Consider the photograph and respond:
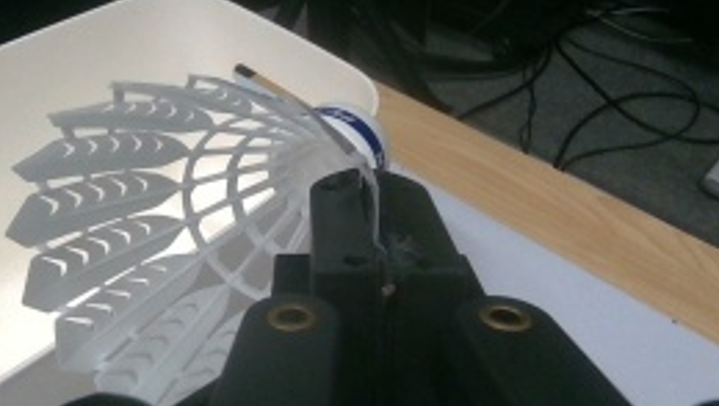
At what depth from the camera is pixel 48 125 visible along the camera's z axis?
33.7 cm

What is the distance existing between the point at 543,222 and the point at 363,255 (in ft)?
1.29

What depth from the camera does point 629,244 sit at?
1.455ft

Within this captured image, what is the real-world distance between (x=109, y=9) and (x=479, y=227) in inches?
10.77

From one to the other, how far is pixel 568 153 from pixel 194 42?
4.059 ft

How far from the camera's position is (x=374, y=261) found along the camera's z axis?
83mm

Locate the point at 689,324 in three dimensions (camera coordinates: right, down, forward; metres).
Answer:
(0.206, 0.076, 0.398)

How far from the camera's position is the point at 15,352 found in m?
0.34

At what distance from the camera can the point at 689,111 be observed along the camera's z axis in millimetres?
1566

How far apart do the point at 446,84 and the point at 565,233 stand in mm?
1241

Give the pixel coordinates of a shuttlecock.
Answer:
(181, 203)

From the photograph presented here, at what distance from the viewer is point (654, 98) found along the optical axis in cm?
160.7

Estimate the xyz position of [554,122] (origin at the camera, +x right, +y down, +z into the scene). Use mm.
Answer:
(478, -200, 1535)

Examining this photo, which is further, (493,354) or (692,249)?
(692,249)

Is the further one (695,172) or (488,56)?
(488,56)

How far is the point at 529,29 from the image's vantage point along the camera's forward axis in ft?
5.24

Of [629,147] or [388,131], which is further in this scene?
[629,147]

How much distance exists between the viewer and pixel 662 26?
1841 millimetres
